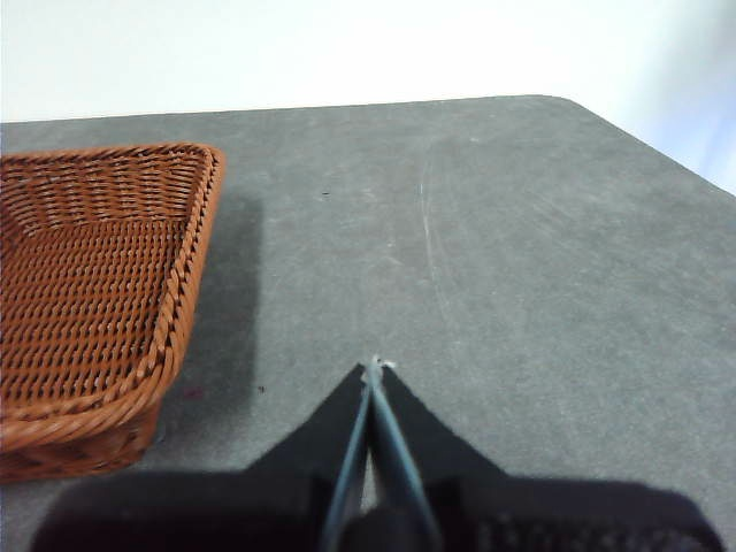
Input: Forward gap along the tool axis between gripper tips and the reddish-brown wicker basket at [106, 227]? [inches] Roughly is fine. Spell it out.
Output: eleven inches
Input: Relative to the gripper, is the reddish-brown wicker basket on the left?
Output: yes
